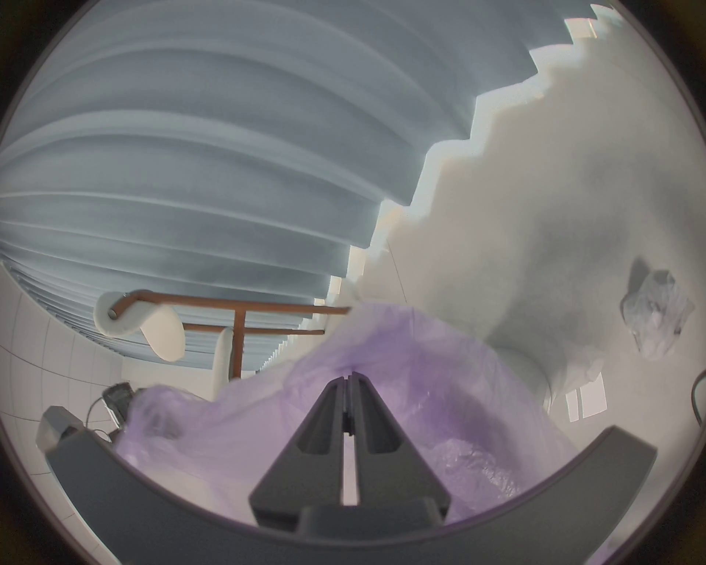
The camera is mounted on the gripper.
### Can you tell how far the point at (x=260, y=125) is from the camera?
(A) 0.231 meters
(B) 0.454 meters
A

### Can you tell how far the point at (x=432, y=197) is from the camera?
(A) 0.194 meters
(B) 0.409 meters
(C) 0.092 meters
B

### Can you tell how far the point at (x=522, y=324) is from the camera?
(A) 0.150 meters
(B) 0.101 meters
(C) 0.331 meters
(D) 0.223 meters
D

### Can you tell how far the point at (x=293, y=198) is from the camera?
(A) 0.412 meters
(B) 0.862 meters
A

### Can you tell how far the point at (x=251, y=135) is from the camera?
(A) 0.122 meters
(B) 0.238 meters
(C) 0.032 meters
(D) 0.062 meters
B

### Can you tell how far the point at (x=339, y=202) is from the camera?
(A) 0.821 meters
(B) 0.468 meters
B

